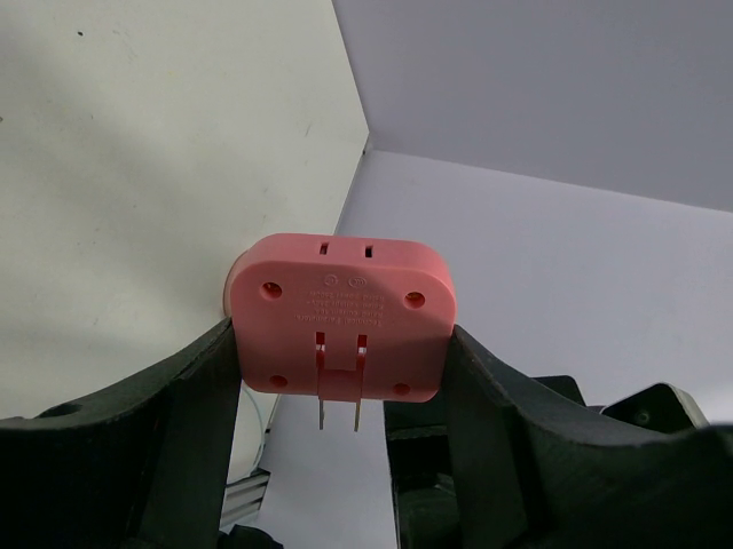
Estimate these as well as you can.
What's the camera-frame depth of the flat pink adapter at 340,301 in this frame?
12.3 centimetres.

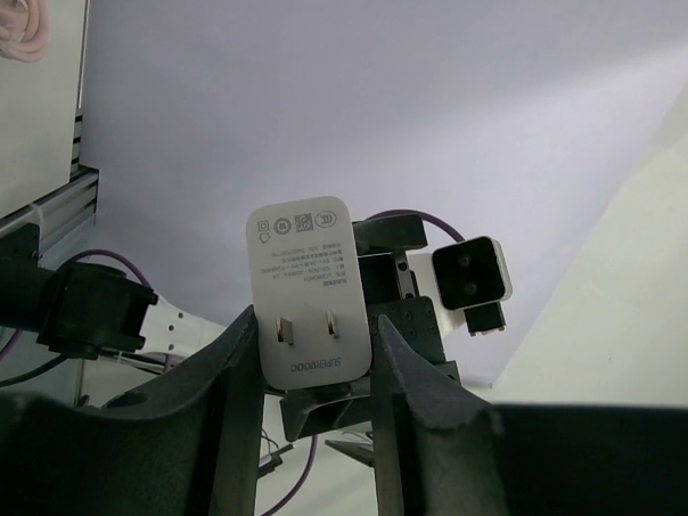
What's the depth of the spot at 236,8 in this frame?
59.9 centimetres.

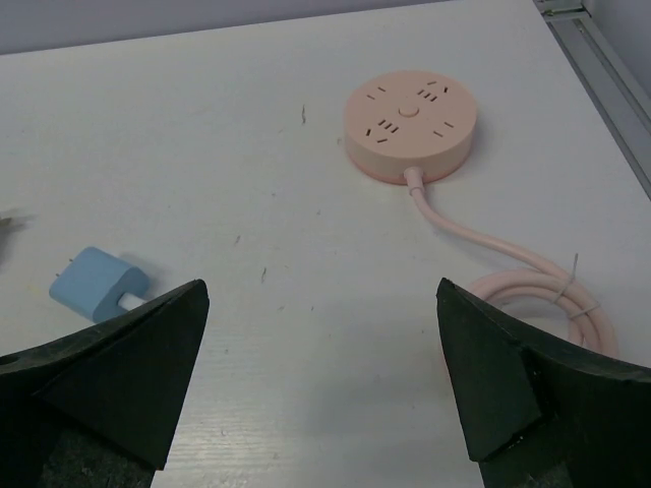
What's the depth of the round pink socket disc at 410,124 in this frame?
29.4 centimetres.

